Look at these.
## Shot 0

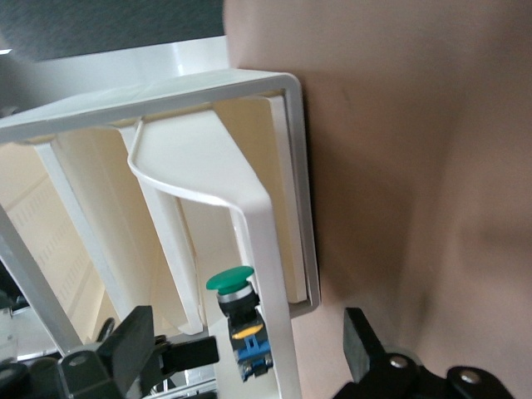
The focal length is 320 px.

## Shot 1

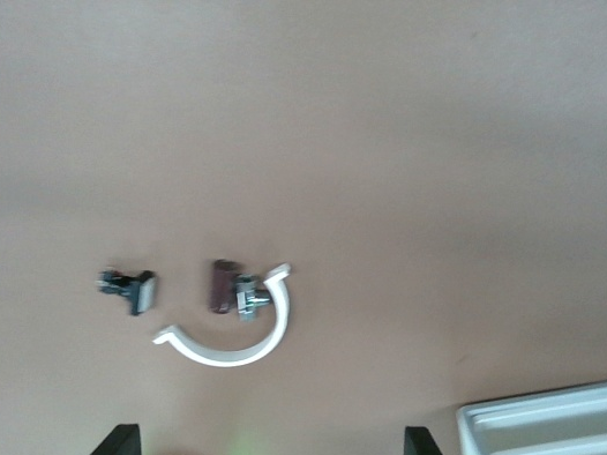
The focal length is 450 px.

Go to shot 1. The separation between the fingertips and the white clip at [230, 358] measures 43.9 cm.
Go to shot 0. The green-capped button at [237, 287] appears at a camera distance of 24.2 cm.
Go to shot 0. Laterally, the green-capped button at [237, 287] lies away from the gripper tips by 1.3 cm left.
